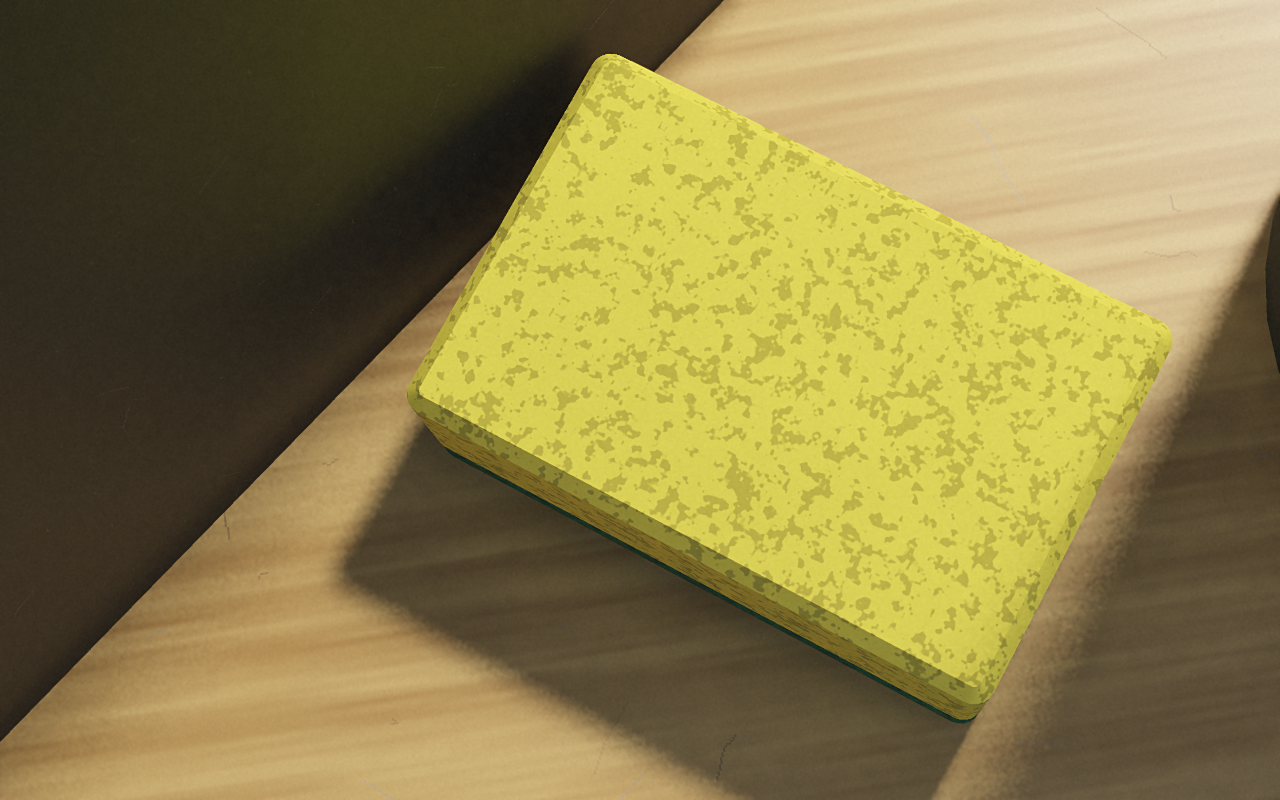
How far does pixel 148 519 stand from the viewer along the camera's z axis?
12.73 inches

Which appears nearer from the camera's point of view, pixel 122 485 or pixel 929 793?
pixel 122 485

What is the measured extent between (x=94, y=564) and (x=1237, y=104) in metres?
0.179

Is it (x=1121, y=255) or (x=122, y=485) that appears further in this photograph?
(x=1121, y=255)

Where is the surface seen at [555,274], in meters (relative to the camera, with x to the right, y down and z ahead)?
(-0.011, -0.017, 0.314)

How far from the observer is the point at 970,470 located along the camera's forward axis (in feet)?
0.998

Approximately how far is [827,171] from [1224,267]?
0.068 metres

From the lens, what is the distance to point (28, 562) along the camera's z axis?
30.0 centimetres

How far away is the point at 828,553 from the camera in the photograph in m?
0.303

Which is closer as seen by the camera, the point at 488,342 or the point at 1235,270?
the point at 488,342

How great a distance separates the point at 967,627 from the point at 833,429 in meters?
0.031

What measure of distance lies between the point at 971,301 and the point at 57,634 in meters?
0.135

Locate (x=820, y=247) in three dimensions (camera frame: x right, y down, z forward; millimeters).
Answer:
(24, -20, 312)

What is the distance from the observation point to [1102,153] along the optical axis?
348 millimetres

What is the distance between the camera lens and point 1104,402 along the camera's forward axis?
0.999ft

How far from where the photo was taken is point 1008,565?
301mm

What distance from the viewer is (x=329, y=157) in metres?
0.283
